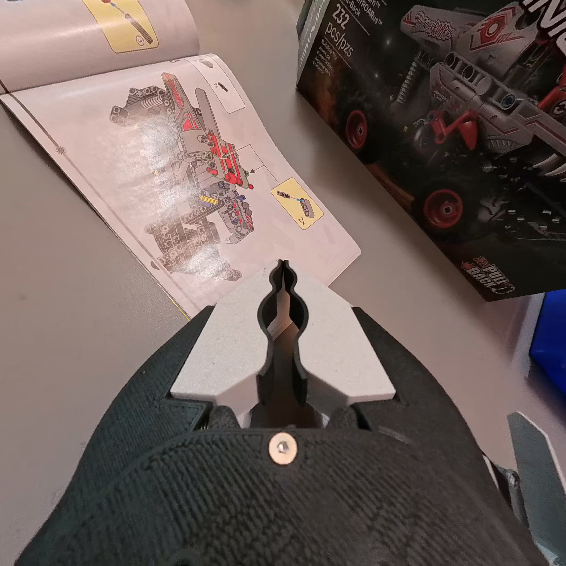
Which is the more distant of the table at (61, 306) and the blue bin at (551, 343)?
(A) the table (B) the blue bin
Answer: (B) the blue bin
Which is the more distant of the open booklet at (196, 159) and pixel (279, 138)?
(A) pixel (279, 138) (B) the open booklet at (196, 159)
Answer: (A) pixel (279, 138)
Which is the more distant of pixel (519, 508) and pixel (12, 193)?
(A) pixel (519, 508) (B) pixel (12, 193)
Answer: (B) pixel (12, 193)
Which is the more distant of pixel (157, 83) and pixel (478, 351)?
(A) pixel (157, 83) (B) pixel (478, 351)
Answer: (B) pixel (478, 351)
